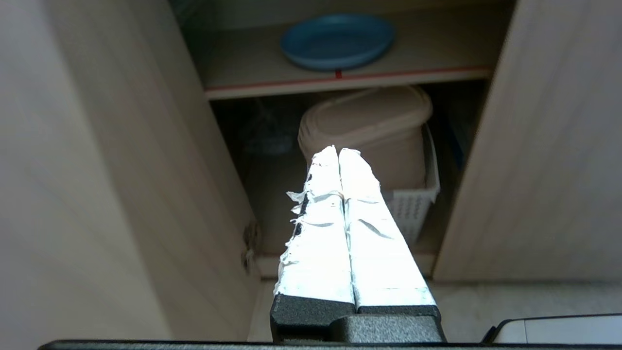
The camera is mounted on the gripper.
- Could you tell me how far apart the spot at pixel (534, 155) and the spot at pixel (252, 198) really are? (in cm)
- 68.4 cm
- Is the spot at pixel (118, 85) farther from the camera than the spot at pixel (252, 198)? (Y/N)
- N
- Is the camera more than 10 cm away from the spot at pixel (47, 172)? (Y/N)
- Y
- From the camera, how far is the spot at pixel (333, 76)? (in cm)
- 49.8 cm
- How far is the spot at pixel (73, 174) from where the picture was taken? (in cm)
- 27.2 cm
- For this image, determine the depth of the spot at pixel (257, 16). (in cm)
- 68.2 cm
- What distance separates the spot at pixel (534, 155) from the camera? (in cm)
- 42.7 cm
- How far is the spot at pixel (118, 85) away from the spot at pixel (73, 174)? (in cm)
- 10.5 cm
